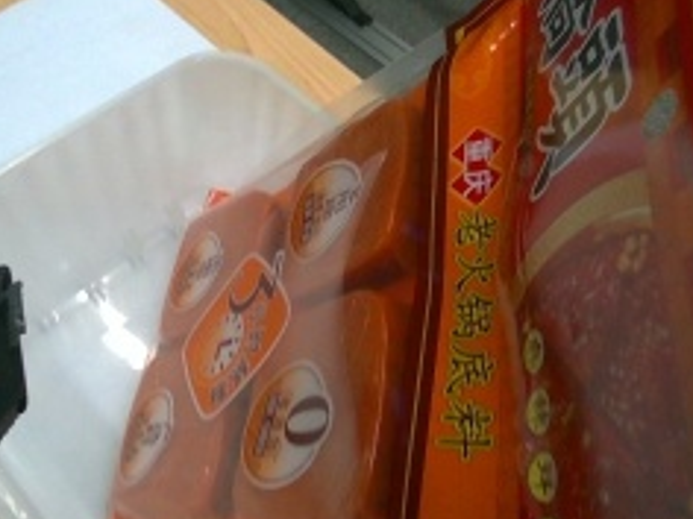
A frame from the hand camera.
1. Range to the packet at column 532, row 341?
~13.7 centimeters
2. Depth order question: does point column 300, row 16 come after point column 177, row 470 going away from the camera?
yes
3. In this picture, how far from the camera is point column 612, row 385?
~11.1 centimeters
4. Does point column 207, row 435 appear closer to the camera than point column 644, row 183 in this picture?
no
5. How distant is point column 300, row 16 from the packet at column 532, row 341?
~134.0 centimeters
